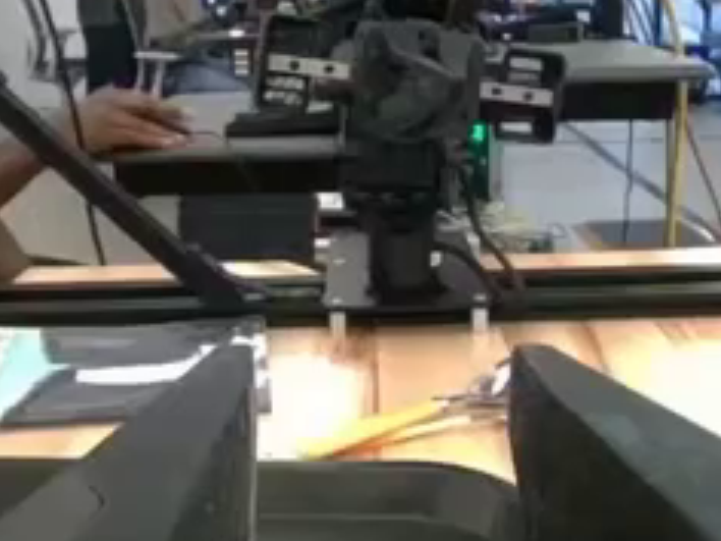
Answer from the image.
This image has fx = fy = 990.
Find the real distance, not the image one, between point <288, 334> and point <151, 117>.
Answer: 0.544m
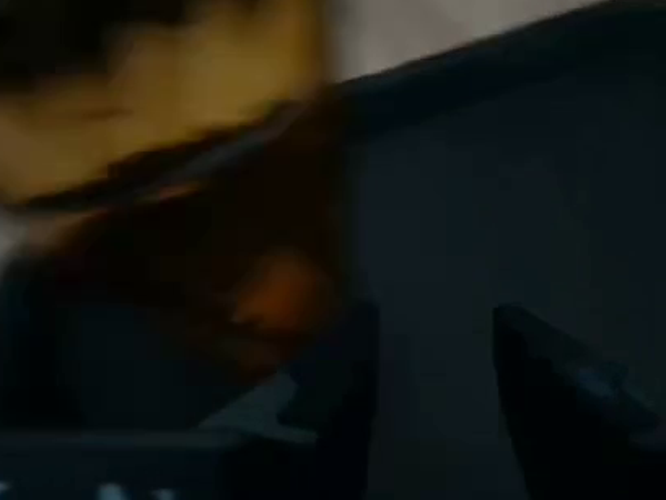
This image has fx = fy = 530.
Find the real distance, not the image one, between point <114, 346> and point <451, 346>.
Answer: 0.121m
